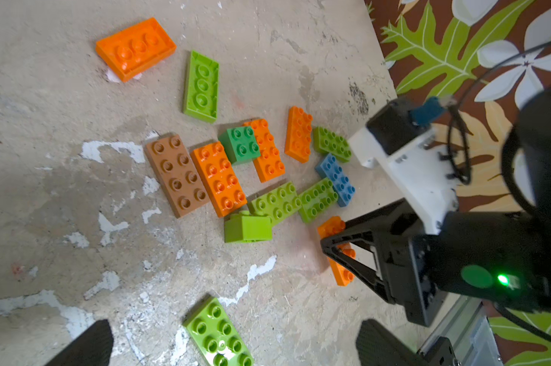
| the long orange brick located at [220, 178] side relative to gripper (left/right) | Left. |
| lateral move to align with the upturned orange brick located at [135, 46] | 89 mm to the left. |
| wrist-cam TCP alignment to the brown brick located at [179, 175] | 50 mm to the left, then 1 mm up. |
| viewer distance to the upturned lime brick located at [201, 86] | 256 mm. |
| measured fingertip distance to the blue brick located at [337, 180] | 282 mm. |
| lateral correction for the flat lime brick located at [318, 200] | Right. |
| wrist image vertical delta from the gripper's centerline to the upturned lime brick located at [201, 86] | 61 mm up. |
